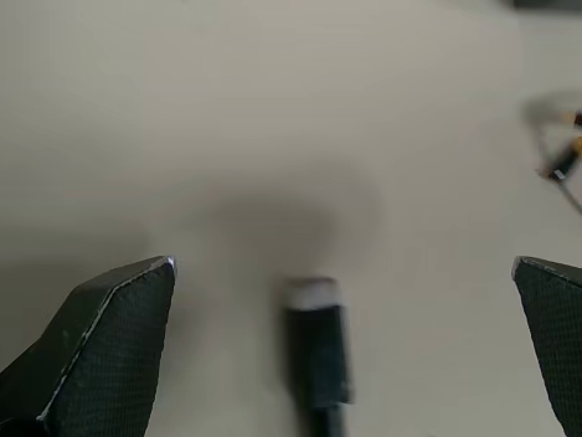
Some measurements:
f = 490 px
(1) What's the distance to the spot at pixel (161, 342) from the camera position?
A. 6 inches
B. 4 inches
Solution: B.
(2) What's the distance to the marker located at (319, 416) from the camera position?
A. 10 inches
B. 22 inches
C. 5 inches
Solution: C.
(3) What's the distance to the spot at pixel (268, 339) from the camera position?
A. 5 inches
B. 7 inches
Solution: A.
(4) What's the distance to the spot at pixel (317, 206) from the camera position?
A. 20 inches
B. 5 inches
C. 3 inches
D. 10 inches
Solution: B.
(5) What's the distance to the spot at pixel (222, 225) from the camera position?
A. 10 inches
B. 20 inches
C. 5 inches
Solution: C.
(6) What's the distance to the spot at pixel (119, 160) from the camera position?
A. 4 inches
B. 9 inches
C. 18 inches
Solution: A.
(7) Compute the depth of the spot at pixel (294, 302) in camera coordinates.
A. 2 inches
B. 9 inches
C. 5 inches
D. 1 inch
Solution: C.
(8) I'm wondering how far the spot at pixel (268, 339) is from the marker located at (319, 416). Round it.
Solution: 1 inch
